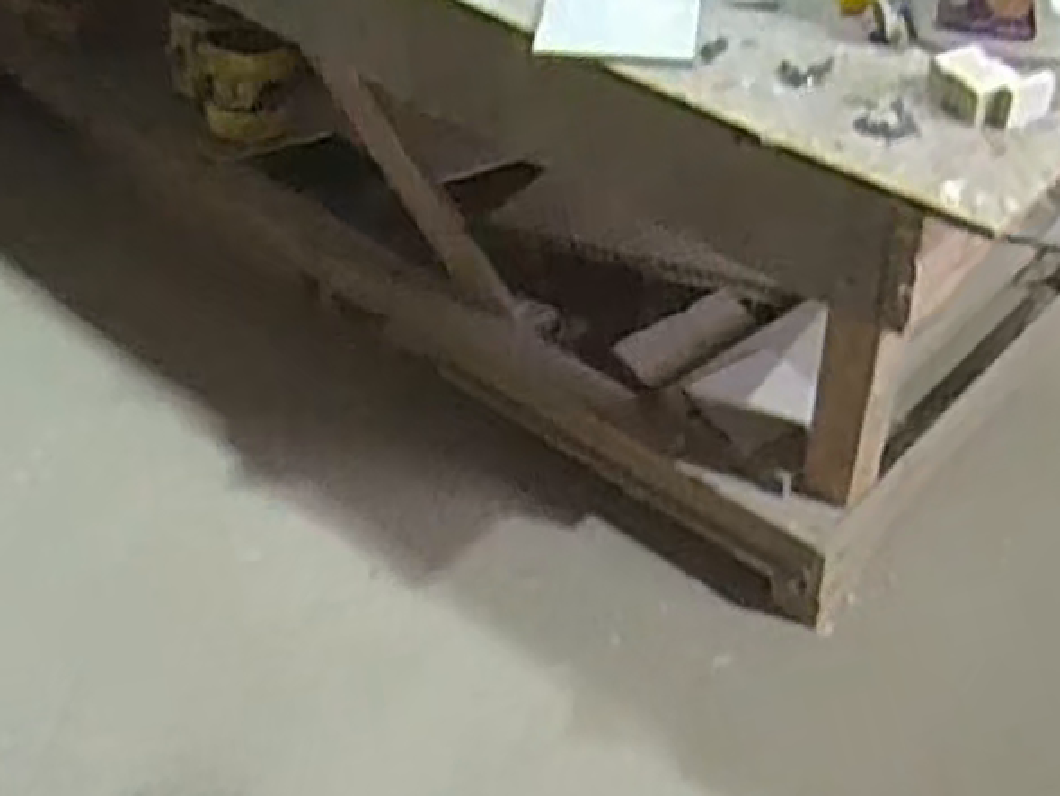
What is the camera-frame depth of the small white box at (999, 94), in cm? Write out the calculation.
Edge pixels: (928, 69), (1051, 108)
Actual span parallel to the image plane ≈ 12.1 cm
Apparent span = √((1051 - 928)² + (108 - 69)²) = 129 px
Focal length ≈ 1300 px
Distance = focal length × actual span / apparent span = 1300 × 12.1 / 129 = 121.9 cm
